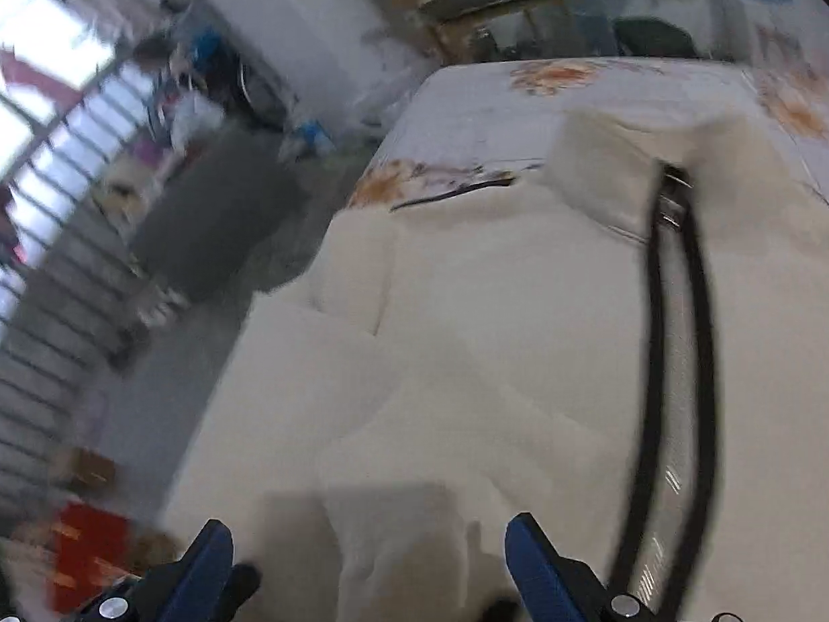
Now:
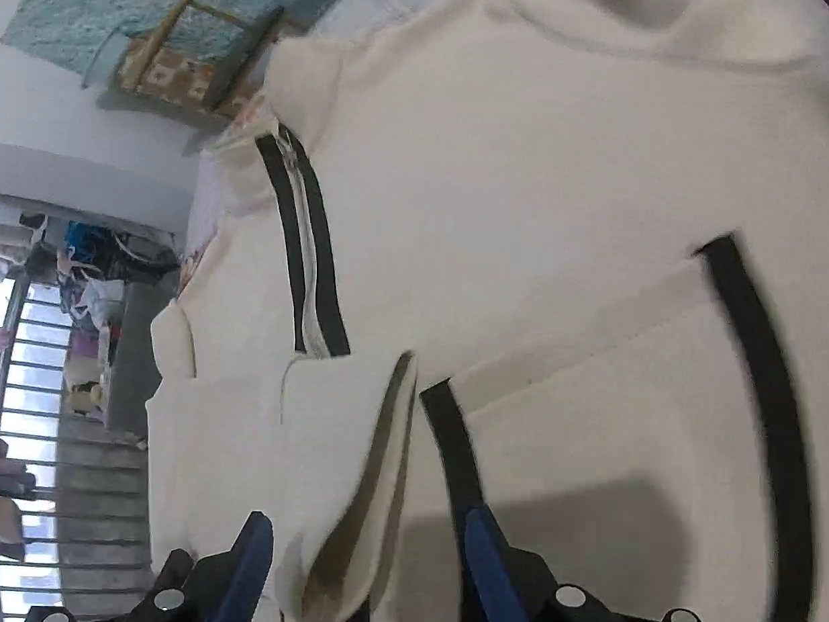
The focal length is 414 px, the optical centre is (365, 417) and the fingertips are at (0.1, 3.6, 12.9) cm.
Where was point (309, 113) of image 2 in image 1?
[734, 207]
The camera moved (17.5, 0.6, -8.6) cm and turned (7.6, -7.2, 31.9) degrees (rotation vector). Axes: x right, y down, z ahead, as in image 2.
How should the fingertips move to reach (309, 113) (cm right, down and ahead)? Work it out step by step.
Match in image 1: (734, 207)
Lens distortion: too large to triangulate
Depth ≈ 22.2 cm
Right of the camera ≈ -3.7 cm
Down from the camera ≈ -20.4 cm
Offset = (right, down, depth) − fingertips = (-3.7, -20.4, 22.2) − (0.1, 3.6, 12.9) = (-3.8, -24.0, 9.3) cm
Would the fingertips close on that exact spot? no
